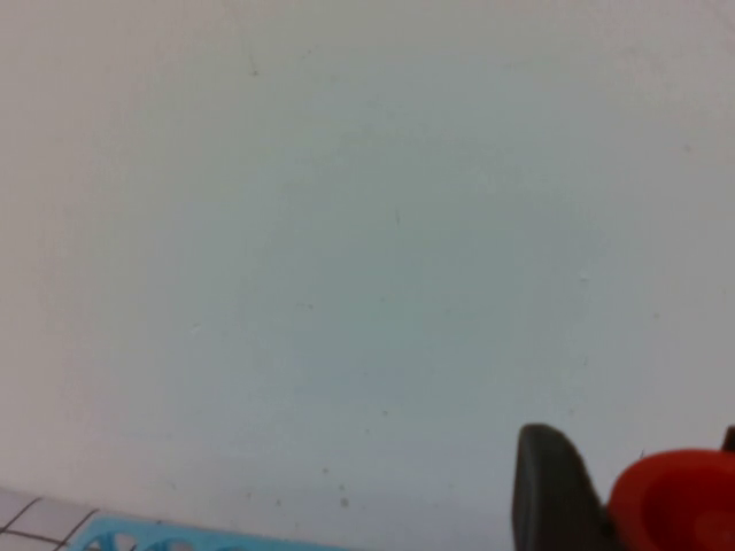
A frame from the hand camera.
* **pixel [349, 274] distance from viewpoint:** 31 centimeters
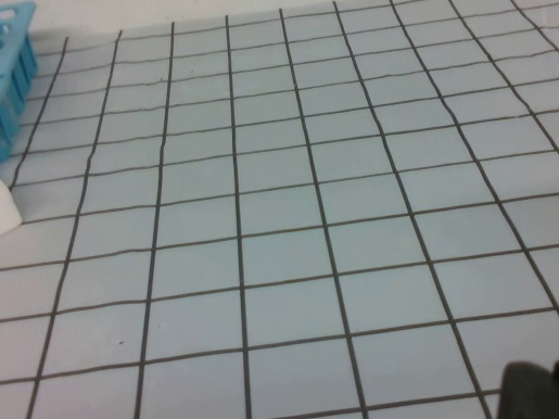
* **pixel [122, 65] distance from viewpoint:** 53 centimeters
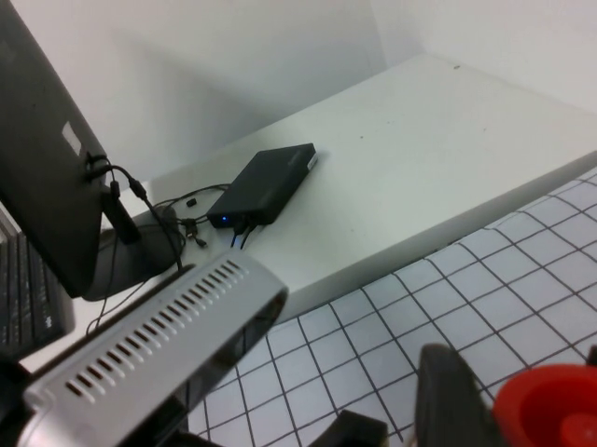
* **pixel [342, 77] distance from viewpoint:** 114 centimeters
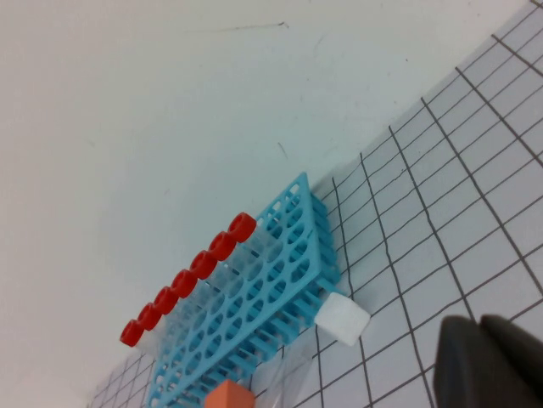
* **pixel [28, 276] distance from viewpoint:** 78 centimeters
